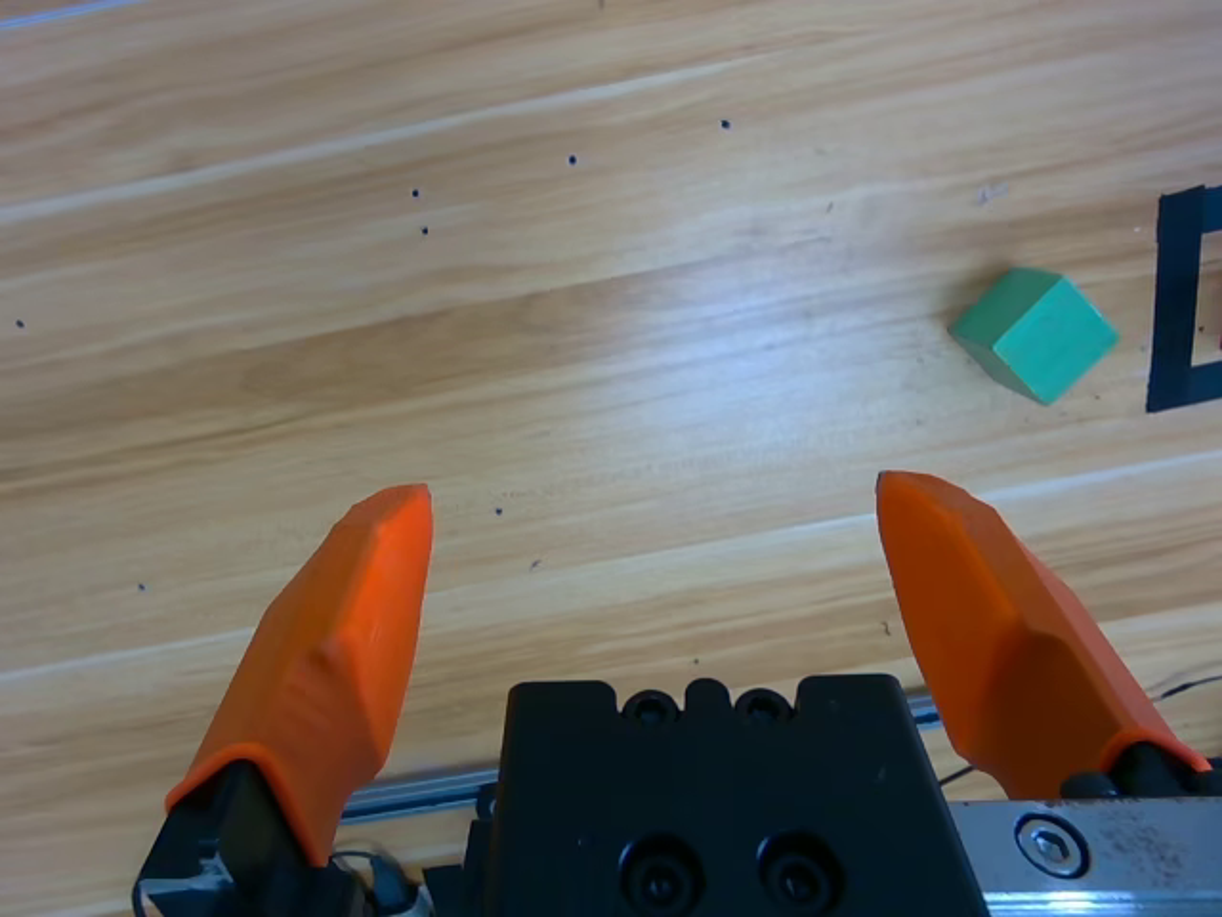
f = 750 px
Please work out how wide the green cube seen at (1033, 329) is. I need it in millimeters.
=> approx. 55 mm
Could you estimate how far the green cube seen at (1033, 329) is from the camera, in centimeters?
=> approx. 31.1 cm
